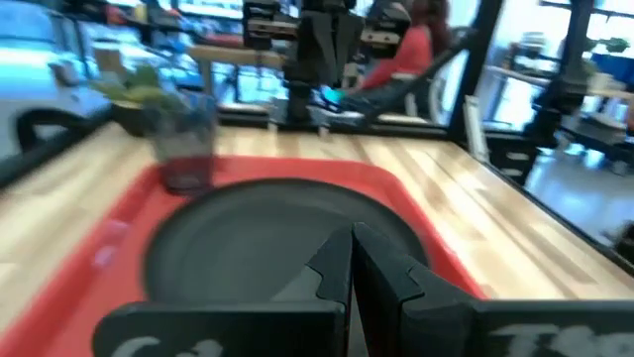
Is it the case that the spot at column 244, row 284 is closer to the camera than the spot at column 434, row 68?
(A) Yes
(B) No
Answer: A
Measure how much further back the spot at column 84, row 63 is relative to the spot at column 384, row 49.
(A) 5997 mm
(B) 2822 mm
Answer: B
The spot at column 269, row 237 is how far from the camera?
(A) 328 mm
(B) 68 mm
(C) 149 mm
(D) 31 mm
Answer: A
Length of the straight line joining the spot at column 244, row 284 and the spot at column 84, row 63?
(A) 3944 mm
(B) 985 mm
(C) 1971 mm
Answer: A
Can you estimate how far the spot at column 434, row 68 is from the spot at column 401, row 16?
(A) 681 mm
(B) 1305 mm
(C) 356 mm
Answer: C
